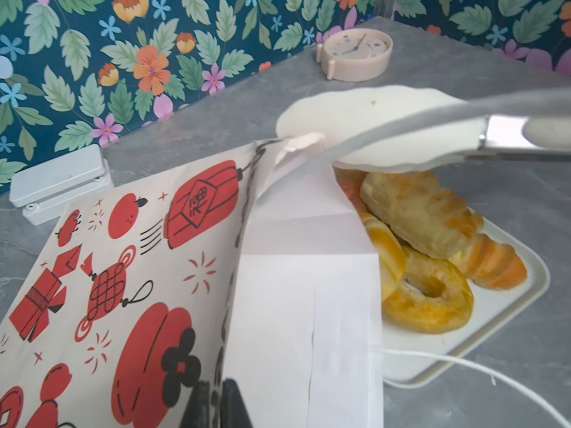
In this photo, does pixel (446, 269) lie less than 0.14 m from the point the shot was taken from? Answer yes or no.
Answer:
No
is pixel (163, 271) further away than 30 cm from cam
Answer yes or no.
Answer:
No
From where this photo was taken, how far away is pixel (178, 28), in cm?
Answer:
Maybe 54.0 cm.
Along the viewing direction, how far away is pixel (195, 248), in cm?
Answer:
Estimated at 13.7 cm.
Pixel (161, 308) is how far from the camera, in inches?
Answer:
Approximately 4.9 in.
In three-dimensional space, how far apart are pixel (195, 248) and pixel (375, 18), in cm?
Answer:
85.2 cm or so.
